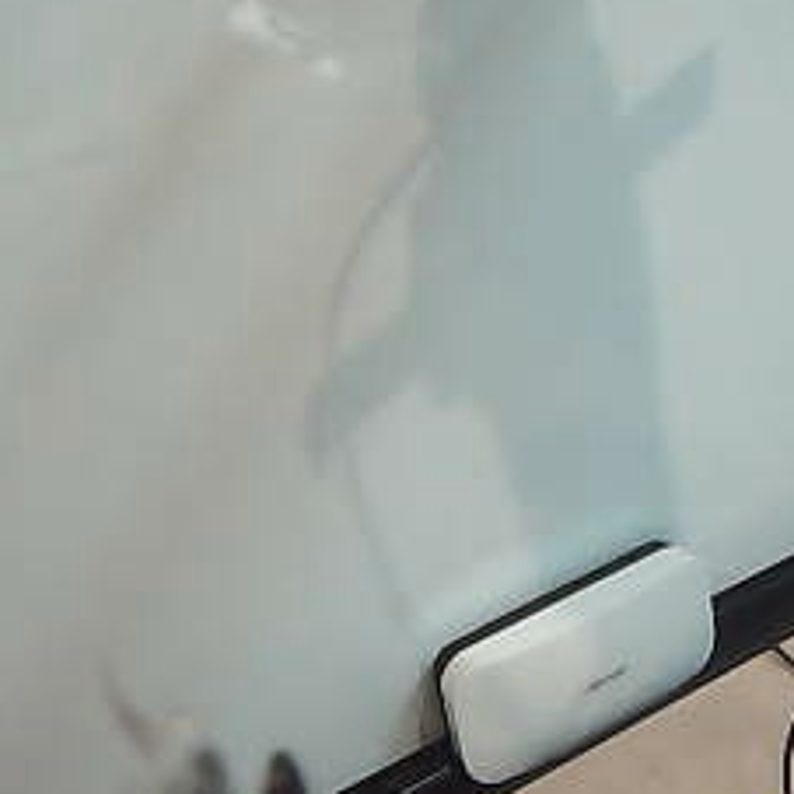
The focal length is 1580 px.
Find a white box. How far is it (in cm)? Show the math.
Location: (571, 655)
Edges: (446, 735), (709, 595)
Size in the image = √((709 − 446)² + (735 − 595)²) = 298 px
Physical size ≈ 13.2 cm
Distance from the camera = focal length × physical size / size in the image = 1580 × 13.2 / 298 = 70.0 cm
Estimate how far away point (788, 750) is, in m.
1.541
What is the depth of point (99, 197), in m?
0.541
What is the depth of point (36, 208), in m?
0.532
